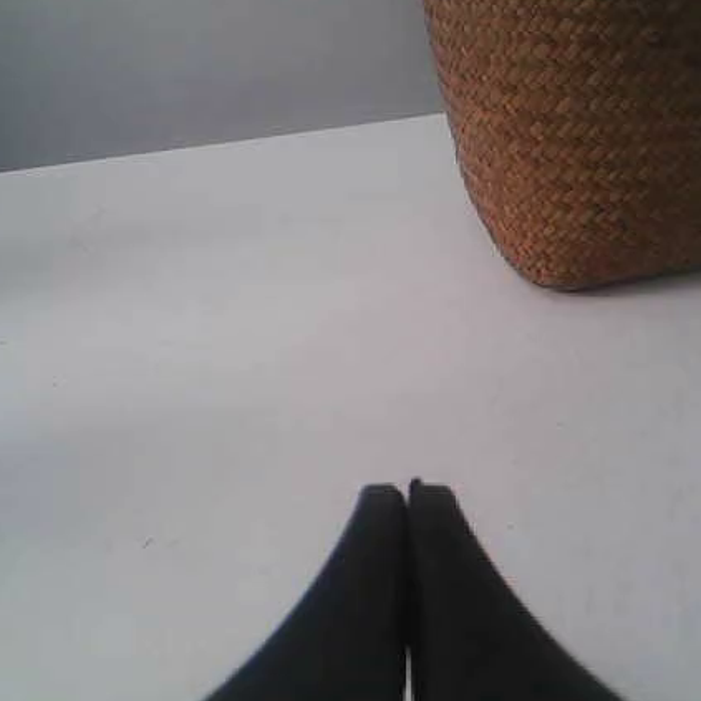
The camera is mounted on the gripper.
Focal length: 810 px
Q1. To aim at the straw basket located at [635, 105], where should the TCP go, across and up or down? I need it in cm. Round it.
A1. 11 cm right / 3 cm up.

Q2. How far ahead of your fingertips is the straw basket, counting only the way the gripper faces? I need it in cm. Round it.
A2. Roughly 29 cm.

